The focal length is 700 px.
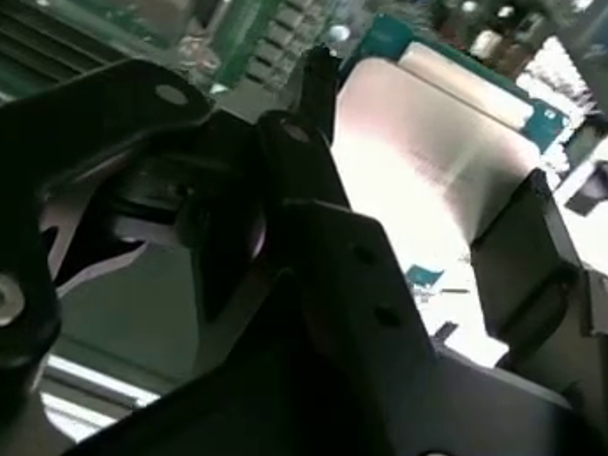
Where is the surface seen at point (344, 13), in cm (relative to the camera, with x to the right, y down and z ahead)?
(1.9, -9.9, 31.7)

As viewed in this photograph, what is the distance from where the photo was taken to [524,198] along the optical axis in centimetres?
14.1

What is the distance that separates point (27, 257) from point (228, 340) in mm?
32

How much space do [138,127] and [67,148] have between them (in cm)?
1.2

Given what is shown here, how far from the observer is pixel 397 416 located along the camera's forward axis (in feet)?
0.222

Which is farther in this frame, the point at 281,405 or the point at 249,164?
the point at 249,164

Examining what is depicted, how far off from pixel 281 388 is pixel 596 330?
0.055 m

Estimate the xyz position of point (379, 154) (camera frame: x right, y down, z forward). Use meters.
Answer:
(0.016, -0.015, 0.141)

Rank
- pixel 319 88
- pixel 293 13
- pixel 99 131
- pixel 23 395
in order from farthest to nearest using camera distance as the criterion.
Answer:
pixel 293 13
pixel 319 88
pixel 99 131
pixel 23 395

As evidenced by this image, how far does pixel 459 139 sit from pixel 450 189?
1.1cm

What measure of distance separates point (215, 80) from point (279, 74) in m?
0.031

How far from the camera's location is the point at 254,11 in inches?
12.59

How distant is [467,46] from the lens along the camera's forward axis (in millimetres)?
312

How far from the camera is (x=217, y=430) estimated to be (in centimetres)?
6.8

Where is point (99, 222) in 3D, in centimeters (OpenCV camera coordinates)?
(-3.0, -0.1, 10.4)

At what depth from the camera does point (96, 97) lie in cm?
10.0

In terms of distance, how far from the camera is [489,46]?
12.01 inches

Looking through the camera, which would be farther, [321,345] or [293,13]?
[293,13]

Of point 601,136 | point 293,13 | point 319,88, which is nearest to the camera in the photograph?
point 319,88

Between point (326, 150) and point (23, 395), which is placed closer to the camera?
point (23, 395)

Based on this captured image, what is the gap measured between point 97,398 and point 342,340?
0.664 feet

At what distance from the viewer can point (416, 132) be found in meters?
0.139

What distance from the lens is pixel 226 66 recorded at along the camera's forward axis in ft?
1.103
